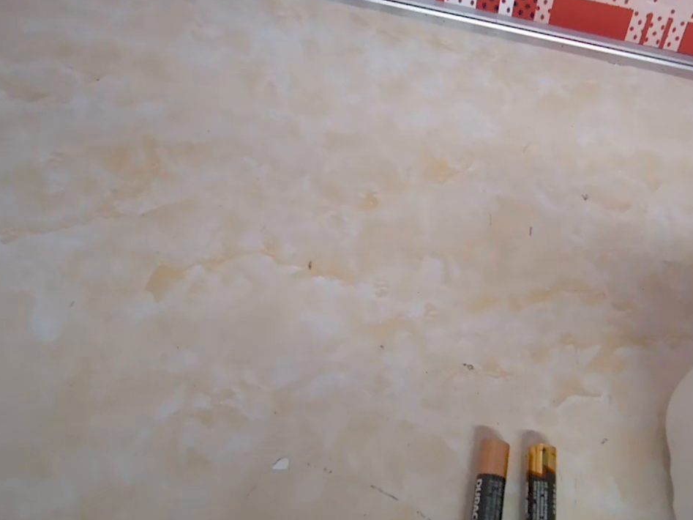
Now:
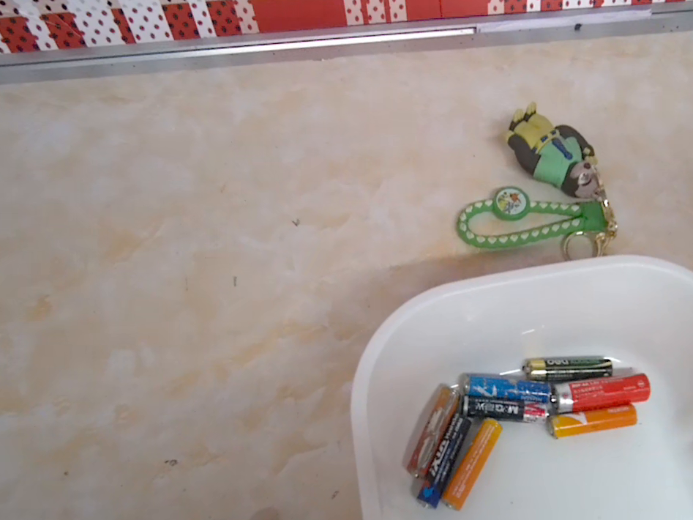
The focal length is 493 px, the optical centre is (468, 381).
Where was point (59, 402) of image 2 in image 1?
[379, 285]
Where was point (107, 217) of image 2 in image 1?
[426, 142]
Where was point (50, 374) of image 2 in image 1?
[373, 259]
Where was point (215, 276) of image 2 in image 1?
[514, 221]
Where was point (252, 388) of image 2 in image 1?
[540, 326]
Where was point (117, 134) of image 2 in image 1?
[438, 75]
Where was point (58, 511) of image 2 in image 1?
[374, 376]
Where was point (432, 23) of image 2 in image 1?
out of view
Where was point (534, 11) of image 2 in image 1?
out of view
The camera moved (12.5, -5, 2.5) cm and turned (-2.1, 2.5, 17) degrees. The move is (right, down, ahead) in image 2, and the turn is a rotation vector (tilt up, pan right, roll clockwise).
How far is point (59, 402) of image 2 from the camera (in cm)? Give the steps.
Same point in image 1: (379, 285)
Lens distortion: small
Corrected for the turn = (379, 285) rotated by (2.1, -2.5, -17) degrees = (329, 299)
Shift in x = 329 − 59 = 270 px
Pixels from centre = 329 − 468 = -139 px
Depth = (focal length × move right − pixels from centre × move ahead) / shift = (493 × 12.5 − (-139) × 2.5) / 270 = (6162.5 − (-347.5)) / 270 = 6510 / 270 = 24.1 cm
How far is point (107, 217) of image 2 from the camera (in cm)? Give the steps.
Same point in image 1: (426, 142)
Lens distortion: small, but non-square pixels can throw off triangulation
Estimated depth ≈ 28.3 cm
